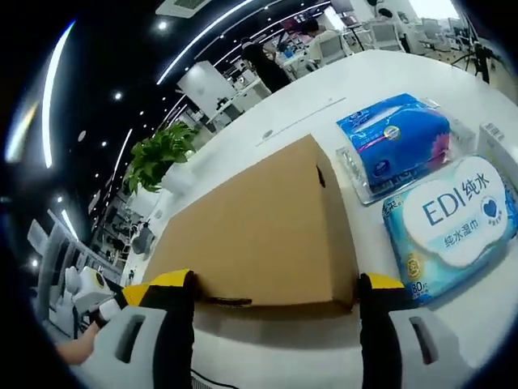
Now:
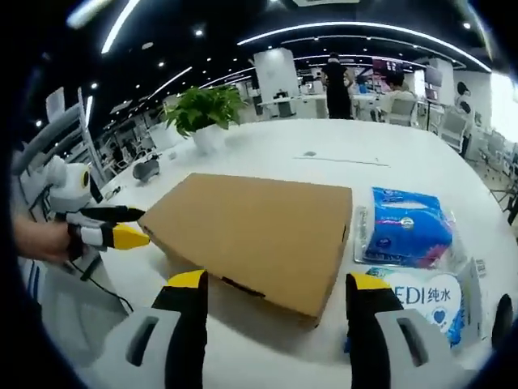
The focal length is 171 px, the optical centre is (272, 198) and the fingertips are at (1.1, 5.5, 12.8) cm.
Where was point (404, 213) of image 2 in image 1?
[383, 125]
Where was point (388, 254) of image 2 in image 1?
[394, 176]
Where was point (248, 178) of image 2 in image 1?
[217, 187]
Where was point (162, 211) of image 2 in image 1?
[157, 261]
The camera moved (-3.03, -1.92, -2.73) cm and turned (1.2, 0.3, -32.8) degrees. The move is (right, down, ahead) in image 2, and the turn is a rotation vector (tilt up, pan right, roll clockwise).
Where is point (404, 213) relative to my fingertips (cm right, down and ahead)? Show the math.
Match in image 1: (383, 125)
Lens distortion: too large to triangulate
Estimated depth ≈ 17.6 cm
Right of the camera ≈ 17.5 cm
Down from the camera ≈ 2.0 cm
From the fingertips = (right, down, depth) - fingertips = (17.5, 2.0, 17.6) - (1.1, 5.5, 12.8) = (16.4, -3.5, 4.8) cm
Is that point where the fingertips would close? no
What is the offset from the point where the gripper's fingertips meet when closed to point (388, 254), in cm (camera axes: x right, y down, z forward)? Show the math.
Match in image 1: (394, 176)
Lens distortion: too large to triangulate
Estimated depth ≈ 18.6 cm
Right of the camera ≈ 15.9 cm
Down from the camera ≈ 7.7 cm
From the fingertips = (right, down, depth) - fingertips = (15.9, 7.7, 18.6) - (1.1, 5.5, 12.8) = (14.8, 2.2, 5.8) cm
Is that point where the fingertips would close? no
